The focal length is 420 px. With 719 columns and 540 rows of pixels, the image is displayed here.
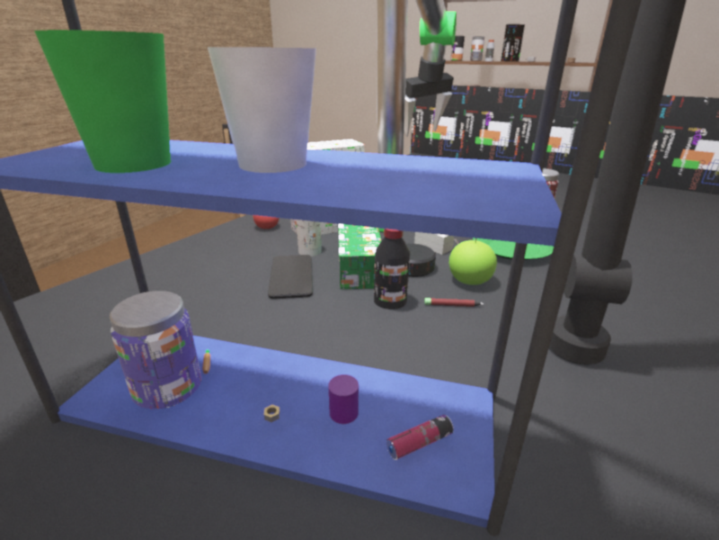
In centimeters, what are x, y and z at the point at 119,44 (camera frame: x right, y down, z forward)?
(-17.0, -16.0, 29.9)

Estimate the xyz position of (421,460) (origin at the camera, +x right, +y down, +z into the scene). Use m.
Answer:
(0.062, 0.190, 0.420)

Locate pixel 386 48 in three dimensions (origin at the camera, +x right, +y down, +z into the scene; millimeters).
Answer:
(50, -419, 796)

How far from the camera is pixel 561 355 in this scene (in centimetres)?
57.5

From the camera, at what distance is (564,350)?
0.569 m

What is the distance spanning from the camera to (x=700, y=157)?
1.256 meters

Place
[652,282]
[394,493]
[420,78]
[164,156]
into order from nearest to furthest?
[164,156] → [394,493] → [652,282] → [420,78]

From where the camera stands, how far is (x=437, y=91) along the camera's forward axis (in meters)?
1.174

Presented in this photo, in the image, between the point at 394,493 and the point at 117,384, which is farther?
the point at 117,384

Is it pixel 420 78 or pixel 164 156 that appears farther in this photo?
pixel 420 78

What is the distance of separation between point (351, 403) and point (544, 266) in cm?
55.3

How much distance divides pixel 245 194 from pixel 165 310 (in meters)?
0.220

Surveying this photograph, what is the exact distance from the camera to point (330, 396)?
45.2 cm

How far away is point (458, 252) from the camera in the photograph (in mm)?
736

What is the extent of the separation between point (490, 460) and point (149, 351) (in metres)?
0.364

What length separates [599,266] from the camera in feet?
1.714

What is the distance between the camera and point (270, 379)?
1.714ft

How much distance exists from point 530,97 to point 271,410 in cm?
140.9

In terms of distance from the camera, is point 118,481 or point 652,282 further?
point 652,282

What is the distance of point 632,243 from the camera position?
937mm

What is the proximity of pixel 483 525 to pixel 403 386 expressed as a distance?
0.568 ft

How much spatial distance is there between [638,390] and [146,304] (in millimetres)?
596

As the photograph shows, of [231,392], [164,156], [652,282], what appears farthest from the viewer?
[652,282]
